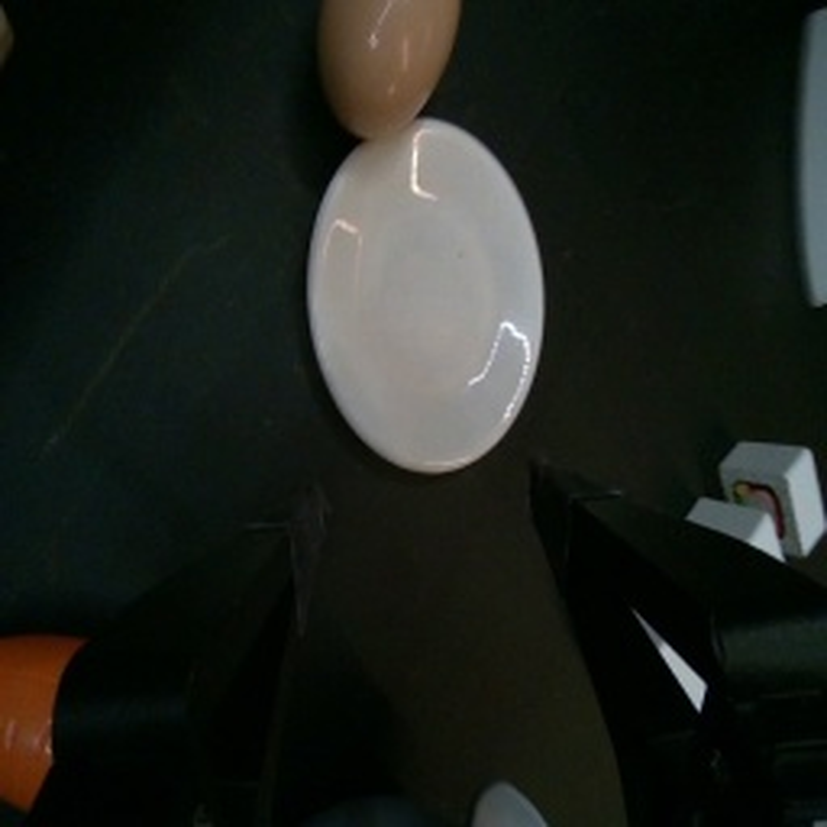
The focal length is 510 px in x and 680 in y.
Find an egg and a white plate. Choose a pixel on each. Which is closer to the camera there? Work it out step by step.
Egg: pixel (386, 53), depth ≈ 16.5 cm
White plate: pixel (431, 298), depth ≈ 20.6 cm
Depths: 16.5 < 20.6
Answer: egg
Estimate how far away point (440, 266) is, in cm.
20.8
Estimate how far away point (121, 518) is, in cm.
16.4
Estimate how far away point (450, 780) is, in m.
0.220
